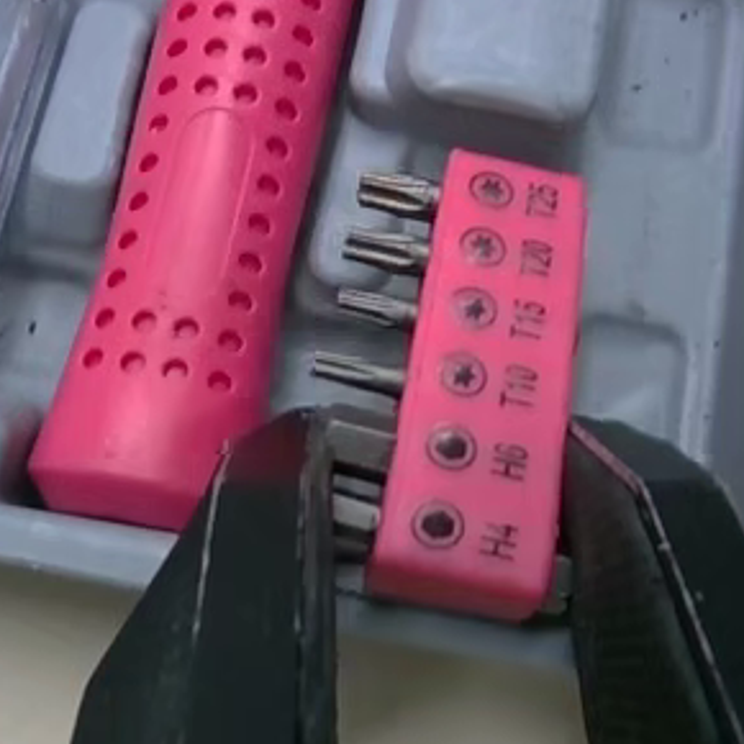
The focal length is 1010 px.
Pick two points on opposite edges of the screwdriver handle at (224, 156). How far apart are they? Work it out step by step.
Real size ≈ 2.1 cm
Opposite edges: (133, 130), (308, 181)
Size in the image = sqrt((308 - 133)^2 + (181 - 130)^2) = 182 px
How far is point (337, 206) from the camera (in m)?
0.119
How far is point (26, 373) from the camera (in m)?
0.120
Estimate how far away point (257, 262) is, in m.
0.109
